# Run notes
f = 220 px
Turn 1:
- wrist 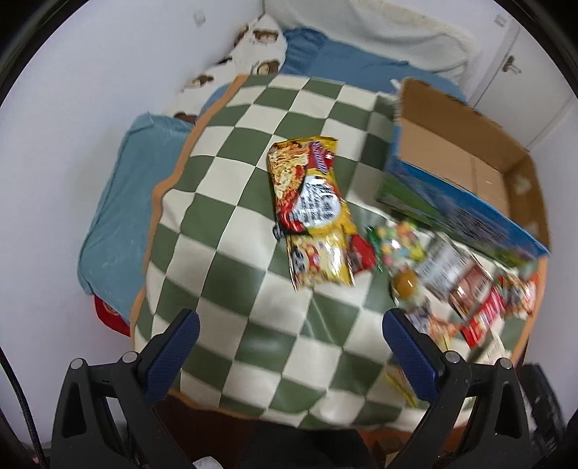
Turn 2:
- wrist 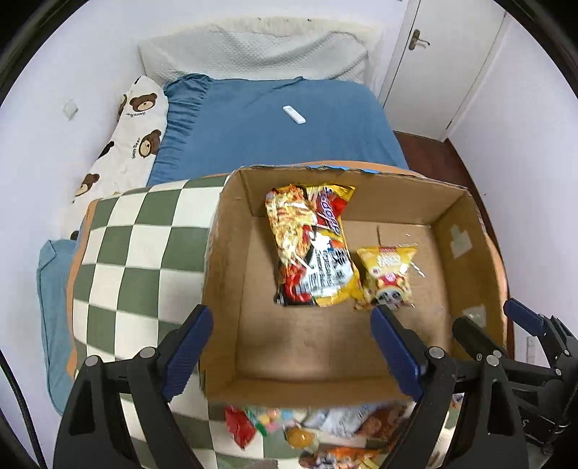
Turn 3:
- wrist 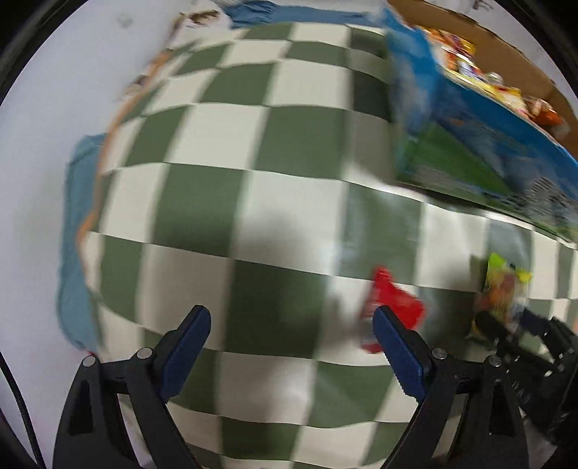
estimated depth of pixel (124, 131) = 8 inches
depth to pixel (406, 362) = 3 inches
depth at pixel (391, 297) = 6 inches
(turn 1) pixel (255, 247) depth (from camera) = 13 inches
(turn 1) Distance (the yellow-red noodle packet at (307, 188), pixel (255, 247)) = 5 inches
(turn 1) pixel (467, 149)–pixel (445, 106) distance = 5 inches
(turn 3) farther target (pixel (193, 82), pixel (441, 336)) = pixel (193, 82)
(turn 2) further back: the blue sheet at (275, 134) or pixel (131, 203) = the blue sheet at (275, 134)
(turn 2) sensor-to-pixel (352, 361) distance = 10 inches
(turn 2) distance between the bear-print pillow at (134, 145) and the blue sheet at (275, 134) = 26 inches
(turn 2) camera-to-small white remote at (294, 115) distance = 37 inches
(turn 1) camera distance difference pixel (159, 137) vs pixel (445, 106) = 16 inches
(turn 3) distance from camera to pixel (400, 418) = 6 inches
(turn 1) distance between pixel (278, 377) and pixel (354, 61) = 62 inches
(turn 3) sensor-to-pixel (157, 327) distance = 6 inches
